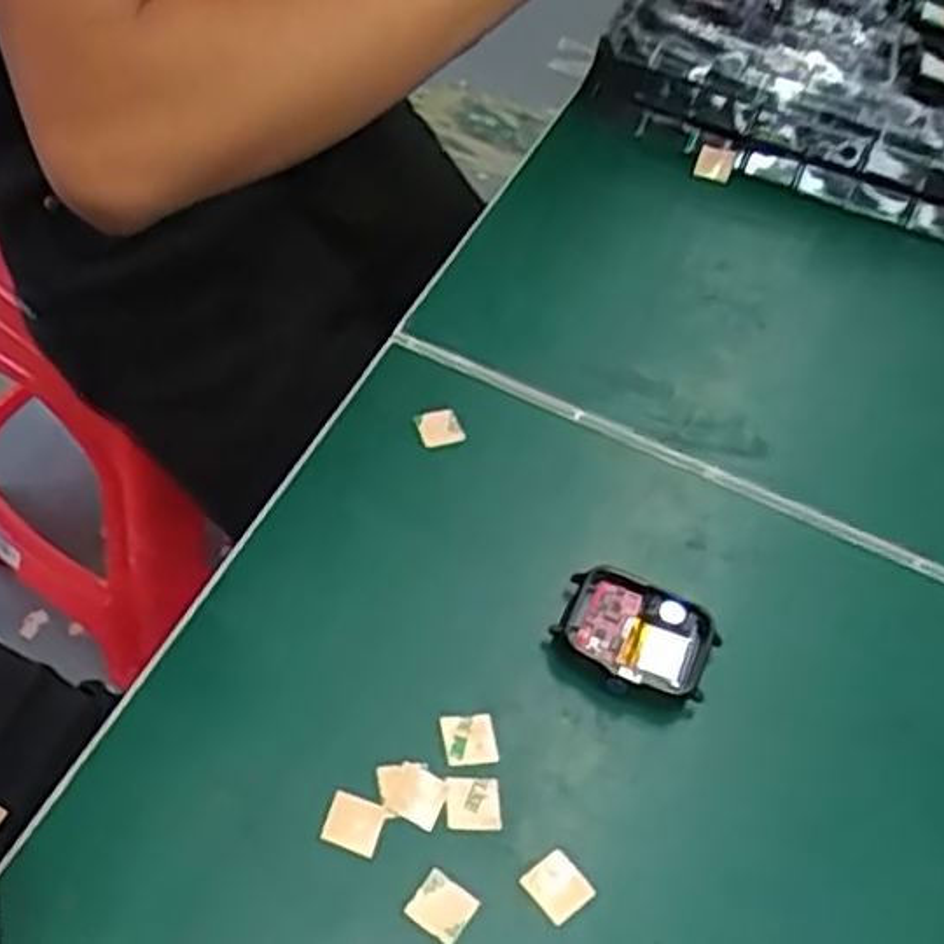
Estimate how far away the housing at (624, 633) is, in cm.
34.1
